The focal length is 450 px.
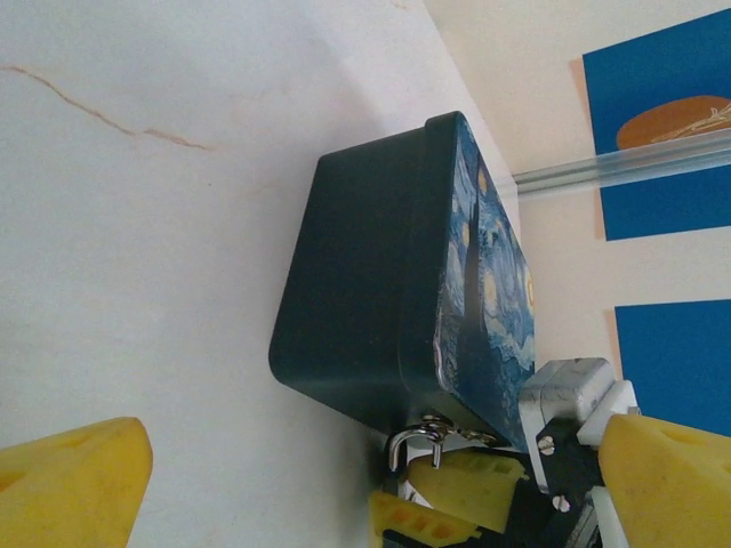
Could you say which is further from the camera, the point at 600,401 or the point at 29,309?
the point at 600,401

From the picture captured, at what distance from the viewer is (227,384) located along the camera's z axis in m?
0.163

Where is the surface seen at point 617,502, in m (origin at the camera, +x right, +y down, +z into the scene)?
(0.050, 0.047, 0.089)

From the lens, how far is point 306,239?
0.208 m

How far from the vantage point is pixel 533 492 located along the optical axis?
193 millimetres

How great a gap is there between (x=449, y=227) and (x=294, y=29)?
13.8cm

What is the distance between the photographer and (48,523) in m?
0.067

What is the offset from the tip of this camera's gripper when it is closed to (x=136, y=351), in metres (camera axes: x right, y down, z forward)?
(-0.071, -0.011, 0.041)

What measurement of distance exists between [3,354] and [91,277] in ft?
0.092

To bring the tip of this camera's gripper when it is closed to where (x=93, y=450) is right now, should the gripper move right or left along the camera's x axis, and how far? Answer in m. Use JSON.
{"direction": "left", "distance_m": 0.049}

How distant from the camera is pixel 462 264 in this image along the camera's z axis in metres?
0.185

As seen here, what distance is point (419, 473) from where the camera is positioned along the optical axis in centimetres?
24.0

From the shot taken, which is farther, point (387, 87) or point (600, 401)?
point (387, 87)

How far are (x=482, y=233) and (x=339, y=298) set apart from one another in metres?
0.080

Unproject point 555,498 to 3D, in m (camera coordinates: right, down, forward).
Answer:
(0.065, 0.078, 0.153)

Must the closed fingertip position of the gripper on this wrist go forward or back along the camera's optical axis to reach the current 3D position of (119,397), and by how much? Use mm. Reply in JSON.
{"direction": "forward", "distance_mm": 34}

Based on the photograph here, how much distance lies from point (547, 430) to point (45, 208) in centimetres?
16.4

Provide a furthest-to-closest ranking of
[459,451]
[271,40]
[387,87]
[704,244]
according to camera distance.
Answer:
[704,244], [387,87], [459,451], [271,40]

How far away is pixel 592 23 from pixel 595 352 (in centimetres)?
47.0

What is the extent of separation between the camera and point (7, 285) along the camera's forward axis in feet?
0.352

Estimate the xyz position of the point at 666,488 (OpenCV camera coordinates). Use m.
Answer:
(0.050, 0.036, 0.074)

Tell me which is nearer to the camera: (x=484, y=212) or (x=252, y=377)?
(x=252, y=377)

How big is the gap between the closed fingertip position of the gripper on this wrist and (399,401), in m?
0.090

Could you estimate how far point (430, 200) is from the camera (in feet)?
0.608

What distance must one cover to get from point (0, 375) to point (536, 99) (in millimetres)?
651

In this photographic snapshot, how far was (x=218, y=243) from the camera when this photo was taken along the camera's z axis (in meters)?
0.168

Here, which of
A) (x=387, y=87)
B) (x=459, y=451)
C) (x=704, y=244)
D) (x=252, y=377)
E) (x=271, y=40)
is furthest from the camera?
(x=704, y=244)
